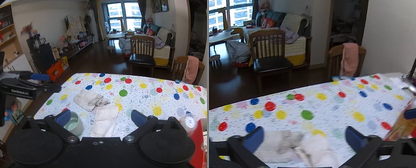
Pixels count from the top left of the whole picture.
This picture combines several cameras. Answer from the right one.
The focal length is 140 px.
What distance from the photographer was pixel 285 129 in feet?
1.449

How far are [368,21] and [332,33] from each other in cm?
243.0

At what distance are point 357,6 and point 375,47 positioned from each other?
93.11 inches

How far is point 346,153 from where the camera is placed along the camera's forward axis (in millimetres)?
382

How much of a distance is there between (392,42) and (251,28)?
3.568 m

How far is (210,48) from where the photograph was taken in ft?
9.606

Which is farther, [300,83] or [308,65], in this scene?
[308,65]

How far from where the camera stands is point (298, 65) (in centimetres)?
216.7

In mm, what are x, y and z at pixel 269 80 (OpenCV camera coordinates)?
(-608, -59, 1956)

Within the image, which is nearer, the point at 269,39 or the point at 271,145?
the point at 271,145

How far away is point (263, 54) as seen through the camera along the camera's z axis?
1758 millimetres

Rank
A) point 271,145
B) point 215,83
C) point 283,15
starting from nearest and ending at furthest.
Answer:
1. point 271,145
2. point 215,83
3. point 283,15

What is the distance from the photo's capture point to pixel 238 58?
7.237 ft

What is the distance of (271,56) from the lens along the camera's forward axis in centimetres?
177.3

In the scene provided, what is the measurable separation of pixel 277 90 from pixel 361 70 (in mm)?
1048

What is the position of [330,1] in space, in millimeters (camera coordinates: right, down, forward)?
(305, -1316, 1976)

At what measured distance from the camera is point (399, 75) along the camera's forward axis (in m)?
0.884
